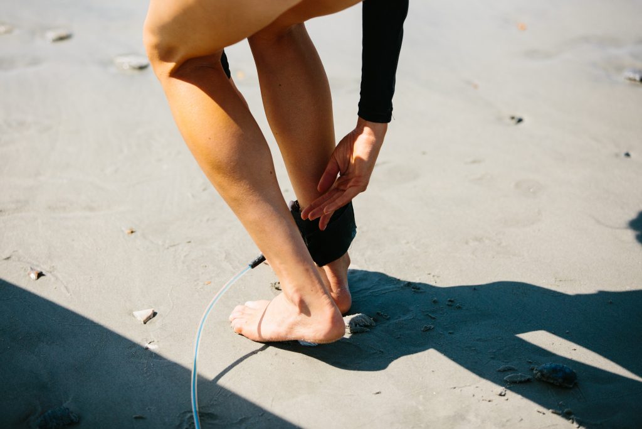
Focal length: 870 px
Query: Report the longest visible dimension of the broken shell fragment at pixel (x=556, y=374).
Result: 0.08 m
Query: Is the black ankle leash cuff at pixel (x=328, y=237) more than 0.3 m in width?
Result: no
